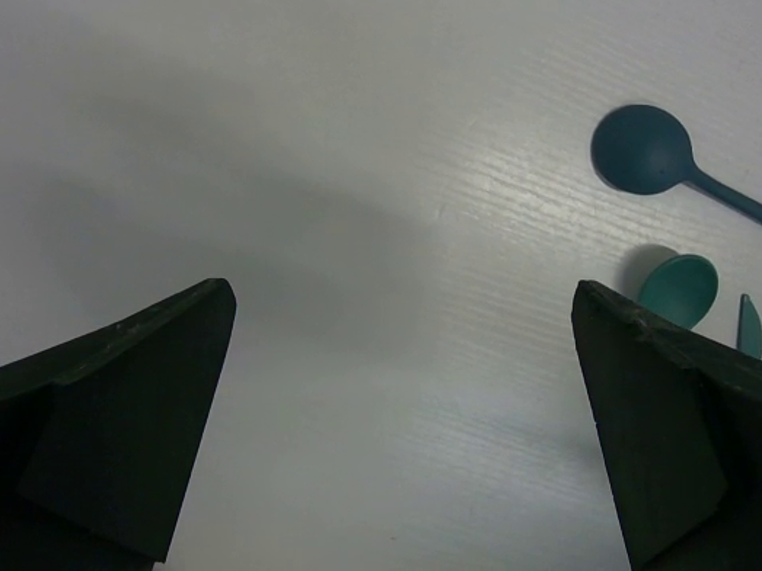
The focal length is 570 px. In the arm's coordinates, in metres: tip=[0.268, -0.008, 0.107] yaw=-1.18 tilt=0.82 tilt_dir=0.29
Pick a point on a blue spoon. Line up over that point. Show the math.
Blue spoon: pixel (644, 149)
Going straight down, the gripper lands at: (384, 248)
Error right in the image ≈ 0.118 m
Error up in the image ≈ 0.044 m
Image right, in the arm's axes = (cos(yaw), sin(yaw)) = (cos(-1.18), sin(-1.18)) = (0.381, -0.925)
Image up, in the arm's axes = (-sin(yaw), cos(yaw)) = (0.925, 0.381)
Move = error right × image right + error up × image up = 0.118 × (0.381, -0.925) + 0.044 × (0.925, 0.381) = (0.086, -0.092) m
Goal = tip + move = (0.268, -0.008) + (0.086, -0.092) = (0.354, -0.100) m
Distance to move = √(0.086² + (-0.092)²) = 0.126 m
Lined up to begin with (within 0.02 m)? 0.126 ≥ 0.02, so no
